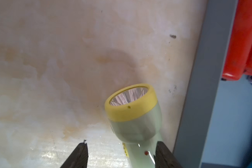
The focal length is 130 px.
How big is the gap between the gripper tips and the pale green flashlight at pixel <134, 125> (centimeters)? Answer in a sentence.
It measures 2.2 cm.
